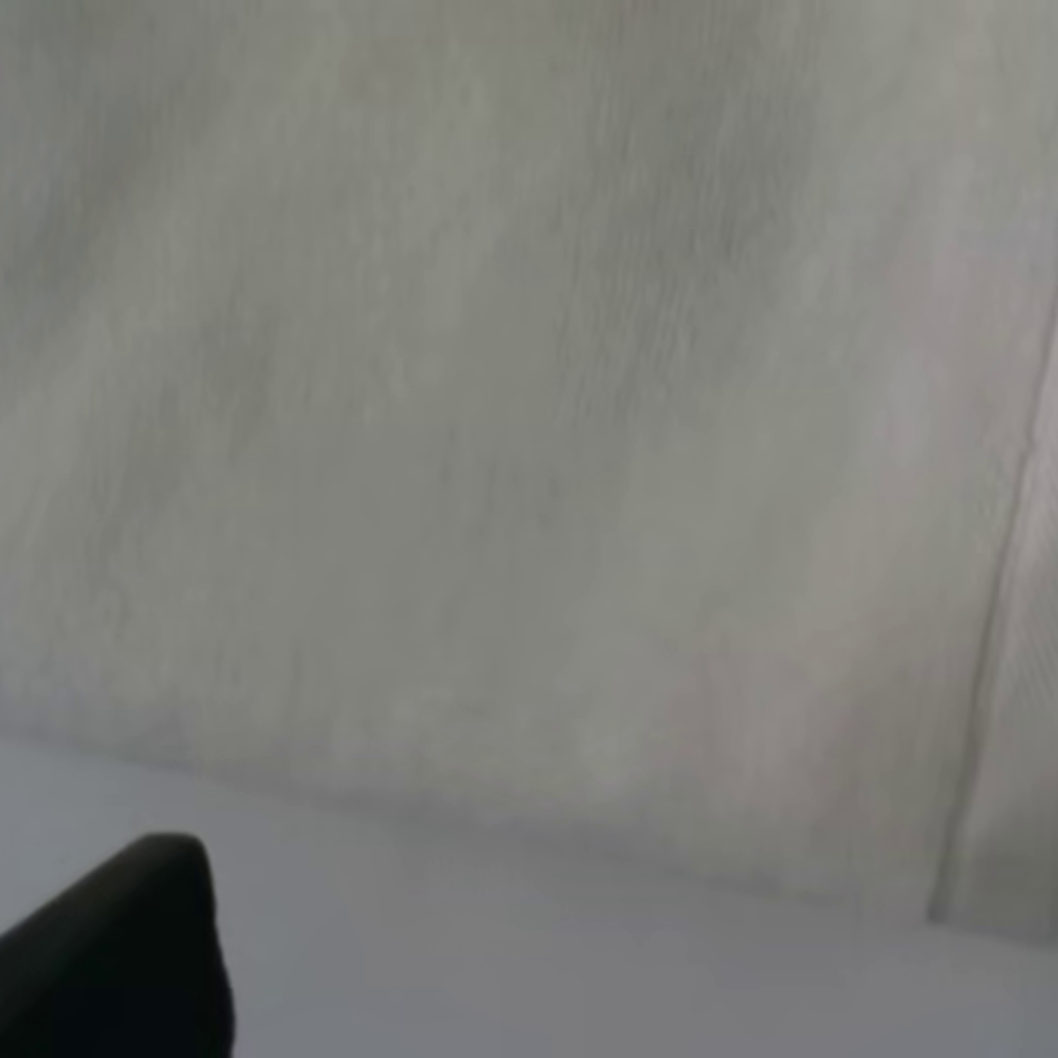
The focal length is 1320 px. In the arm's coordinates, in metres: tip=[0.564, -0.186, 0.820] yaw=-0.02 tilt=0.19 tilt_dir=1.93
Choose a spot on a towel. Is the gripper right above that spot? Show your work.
Towel: pixel (558, 422)
Spot straight below the gripper: (754, 609)
Offset right in the image ≈ -0.031 m
Offset up in the image ≈ 0.029 m
Image right, in the arm's axes = (cos(yaw), sin(yaw)) = (cos(-0.02), sin(-0.02)) = (1.000, -0.020)
Image up, in the arm's axes = (-sin(yaw), cos(yaw)) = (0.020, 1.000)
Move = offset right × image right + offset up × image up = -0.031 × (1.000, -0.020) + 0.029 × (0.020, 1.000) = (-0.030, 0.030) m
Goal = tip + move = (0.564, -0.186) + (-0.030, 0.030) = (0.534, -0.156) m
Distance to move = √((-0.030)² + 0.030²) = 0.042 m
Lined up (within 0.02 m)? 0.042 ≥ 0.02, so no
